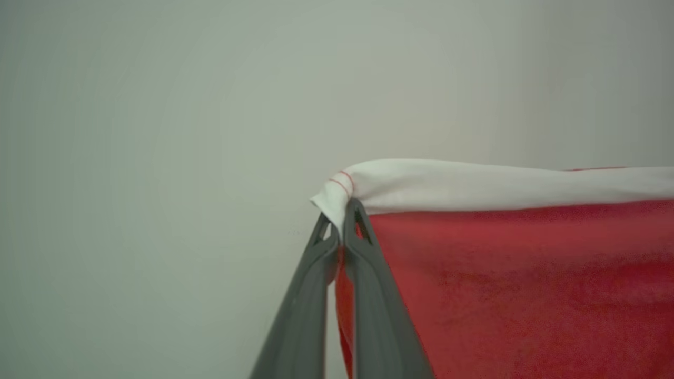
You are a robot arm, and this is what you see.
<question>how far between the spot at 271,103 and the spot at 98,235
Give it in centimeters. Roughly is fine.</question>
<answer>It's about 22 centimeters.</answer>
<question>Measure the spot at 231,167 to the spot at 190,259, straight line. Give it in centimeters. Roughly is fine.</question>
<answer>Close to 11 centimeters.</answer>
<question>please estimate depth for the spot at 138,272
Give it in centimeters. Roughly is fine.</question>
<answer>Roughly 26 centimeters.</answer>
